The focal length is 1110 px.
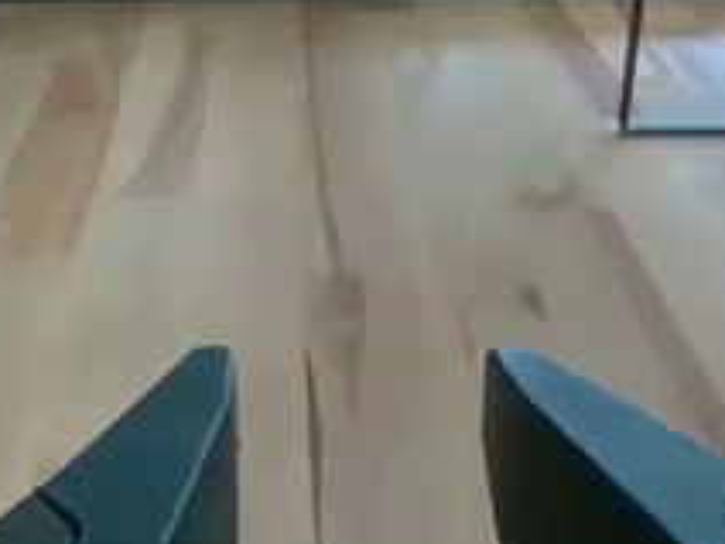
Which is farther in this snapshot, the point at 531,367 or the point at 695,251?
the point at 695,251

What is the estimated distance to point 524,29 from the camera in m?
0.673

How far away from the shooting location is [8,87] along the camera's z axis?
57.5 centimetres

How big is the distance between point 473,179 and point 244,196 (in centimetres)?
10.2

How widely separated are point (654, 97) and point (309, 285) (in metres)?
0.258

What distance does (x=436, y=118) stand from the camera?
1.809ft

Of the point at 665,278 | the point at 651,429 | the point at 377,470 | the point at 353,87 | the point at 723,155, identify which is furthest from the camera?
the point at 353,87

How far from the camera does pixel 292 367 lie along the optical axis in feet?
1.217

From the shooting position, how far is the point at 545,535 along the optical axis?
0.301 ft

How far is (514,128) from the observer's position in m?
0.545

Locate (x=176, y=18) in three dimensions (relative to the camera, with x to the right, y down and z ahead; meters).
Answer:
(-0.116, -0.157, 0.676)

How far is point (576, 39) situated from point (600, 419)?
0.595 m

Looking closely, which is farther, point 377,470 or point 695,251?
point 695,251

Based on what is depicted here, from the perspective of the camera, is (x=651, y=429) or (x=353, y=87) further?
(x=353, y=87)

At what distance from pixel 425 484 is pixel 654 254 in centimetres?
16.6

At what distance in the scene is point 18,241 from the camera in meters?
0.437

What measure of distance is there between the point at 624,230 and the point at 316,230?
0.408ft

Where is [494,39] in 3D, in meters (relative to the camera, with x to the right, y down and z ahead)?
(0.076, -0.137, 0.654)

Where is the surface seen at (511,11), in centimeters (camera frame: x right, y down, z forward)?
(9.2, -16.4, 69.9)

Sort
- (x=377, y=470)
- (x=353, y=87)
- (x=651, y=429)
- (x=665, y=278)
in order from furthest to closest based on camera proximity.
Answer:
(x=353, y=87)
(x=665, y=278)
(x=377, y=470)
(x=651, y=429)

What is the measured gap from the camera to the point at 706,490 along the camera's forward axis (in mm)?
78

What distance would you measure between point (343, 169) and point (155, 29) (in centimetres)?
22.4

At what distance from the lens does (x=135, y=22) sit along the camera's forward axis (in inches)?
26.55
